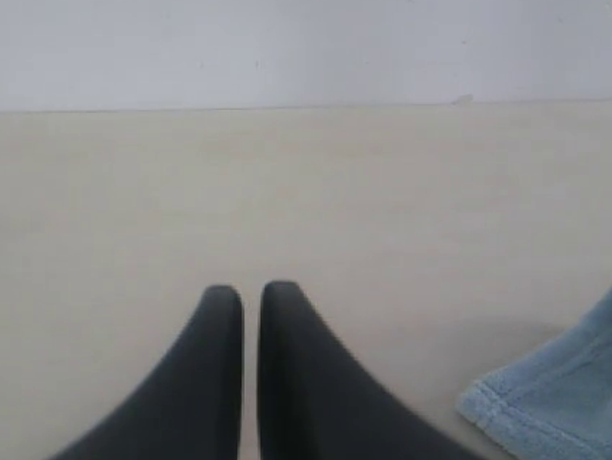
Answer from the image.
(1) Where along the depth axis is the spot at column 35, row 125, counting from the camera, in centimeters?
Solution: The spot at column 35, row 125 sits about 63.0 cm away.
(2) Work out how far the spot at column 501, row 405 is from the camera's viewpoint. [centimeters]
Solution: That's 39.1 cm.
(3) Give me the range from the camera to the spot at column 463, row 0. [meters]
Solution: The camera is 0.685 m from the spot at column 463, row 0.
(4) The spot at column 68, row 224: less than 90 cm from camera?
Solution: Yes
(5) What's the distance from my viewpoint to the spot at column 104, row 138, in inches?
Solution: That's 24.4 in.
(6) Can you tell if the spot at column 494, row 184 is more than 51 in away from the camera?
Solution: No
